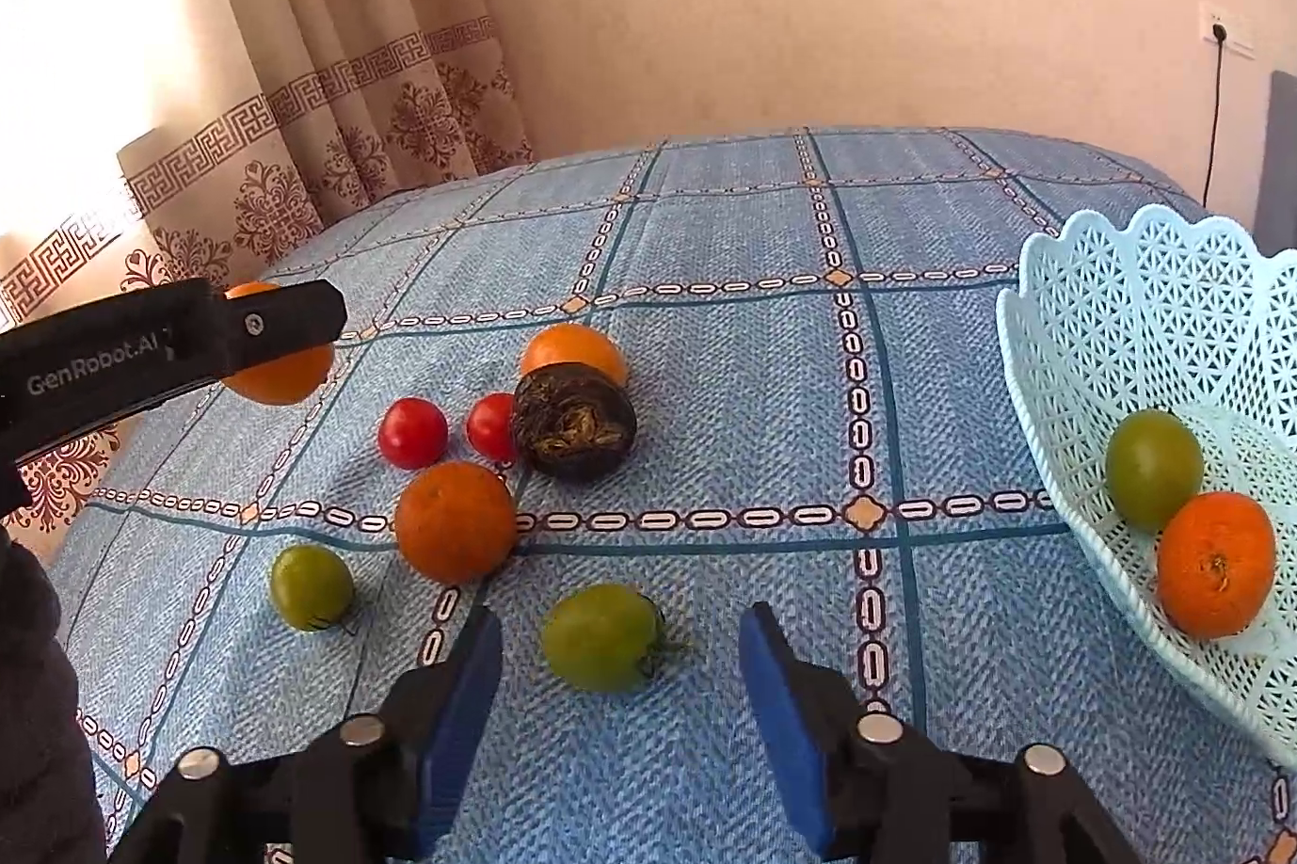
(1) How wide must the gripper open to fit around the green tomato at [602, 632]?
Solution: 2.7 cm
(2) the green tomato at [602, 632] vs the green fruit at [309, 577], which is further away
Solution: the green fruit
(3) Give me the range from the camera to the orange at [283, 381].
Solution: 14.5 cm
